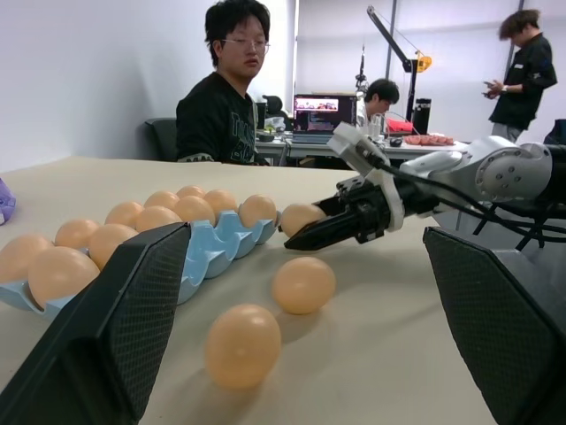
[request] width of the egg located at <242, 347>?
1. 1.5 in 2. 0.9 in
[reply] 1.
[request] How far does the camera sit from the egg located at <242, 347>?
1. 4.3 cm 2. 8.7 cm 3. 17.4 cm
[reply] 3.
